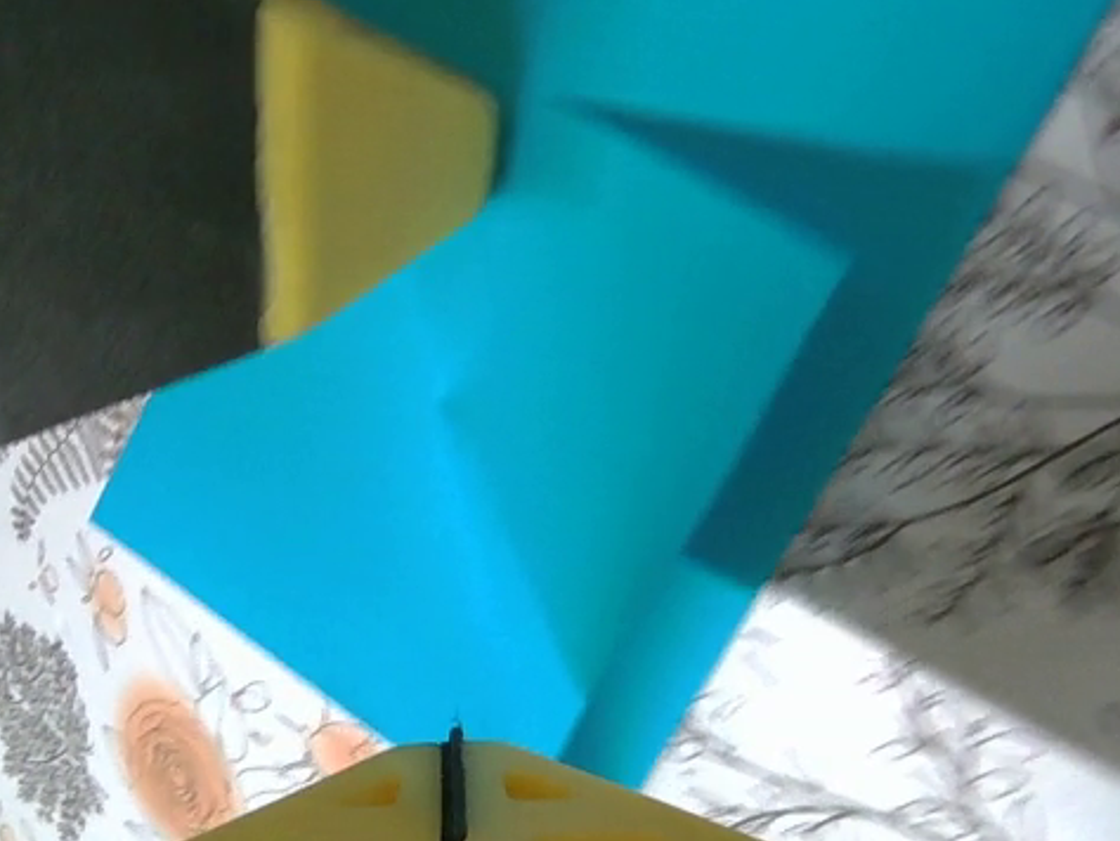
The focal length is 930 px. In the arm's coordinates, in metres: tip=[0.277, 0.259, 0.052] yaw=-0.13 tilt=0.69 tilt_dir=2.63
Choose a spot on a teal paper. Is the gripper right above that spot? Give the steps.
Teal paper: at (773, 81)
Going straight down, the gripper lands at: (622, 653)
Gap right in the picture: about 0.016 m
Gap up in the picture: about 0.072 m
Picture right, in the arm's axes = (cos(yaw), sin(yaw)) = (cos(-0.13), sin(-0.13)) = (0.992, -0.130)
Picture up, in the arm's axes = (-sin(yaw), cos(yaw)) = (0.130, 0.992)
Move = gap right * picture right + gap up * picture up = 0.016 * (0.992, -0.130) + 0.072 * (0.130, 0.992) = (0.025, 0.069) m
New position = tip + move = (0.277, 0.259) + (0.025, 0.069) = (0.302, 0.328) m
Distance to move = sqrt(0.025^2 + 0.069^2) = 0.073 m
Lined up (within 0.02 m)? 0.073 >= 0.02, so no
